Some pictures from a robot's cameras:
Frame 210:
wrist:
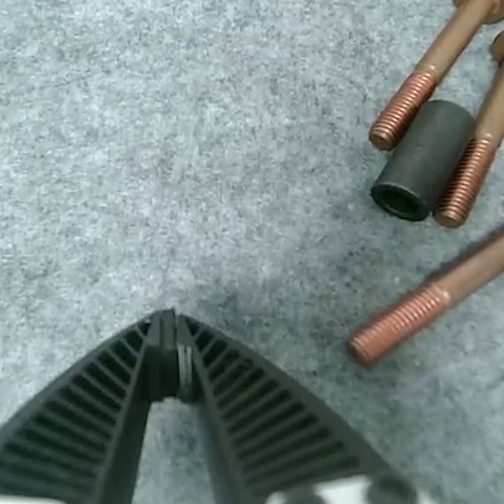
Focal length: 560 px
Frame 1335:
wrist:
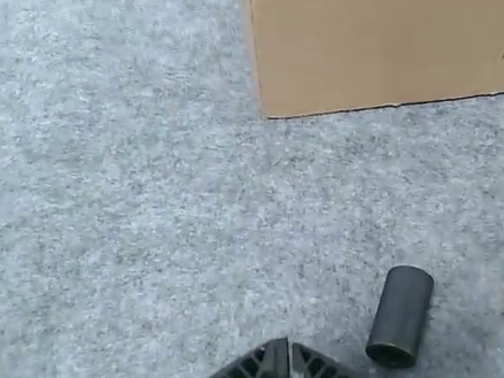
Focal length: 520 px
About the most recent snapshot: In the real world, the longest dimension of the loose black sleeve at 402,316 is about 4 centimetres.
